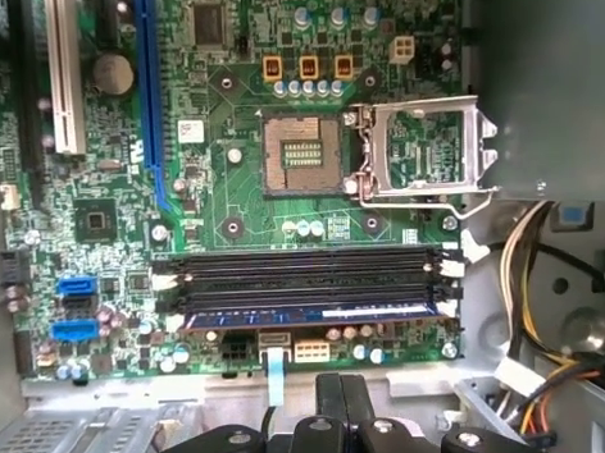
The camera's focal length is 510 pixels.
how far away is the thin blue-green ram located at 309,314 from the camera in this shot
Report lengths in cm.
roughly 26.1 cm
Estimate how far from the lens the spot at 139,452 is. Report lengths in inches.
roughly 9.1 in
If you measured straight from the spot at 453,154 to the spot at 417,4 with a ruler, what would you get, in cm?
roughly 8.0 cm
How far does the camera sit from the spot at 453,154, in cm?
roughly 27.6 cm
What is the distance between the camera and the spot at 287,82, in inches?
roughly 10.6 in
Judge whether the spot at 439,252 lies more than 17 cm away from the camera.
yes
